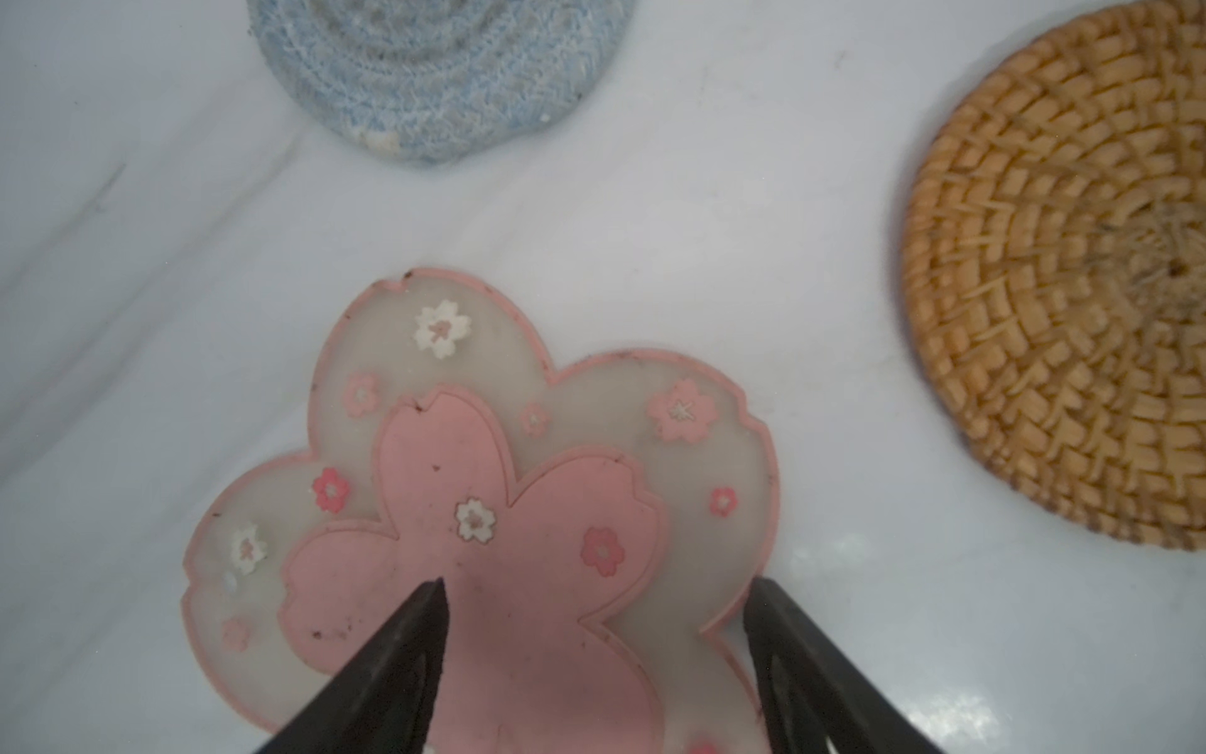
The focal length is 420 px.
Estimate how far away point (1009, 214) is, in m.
0.09
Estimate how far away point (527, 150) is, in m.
0.11
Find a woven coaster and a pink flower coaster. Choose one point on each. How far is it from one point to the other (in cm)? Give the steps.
Woven coaster: pixel (429, 80), depth ≈ 11.2 cm
Pink flower coaster: pixel (580, 491), depth ≈ 10.0 cm
Gap in the image plane ≈ 10.7 cm
Depth gap = 11.2 - 10.0 = 1.2 cm
Distance = √(gap in the image plane² + depth gap²) = √(10.7² + 1.2²) = 10.8 cm
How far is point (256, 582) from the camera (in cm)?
11.1
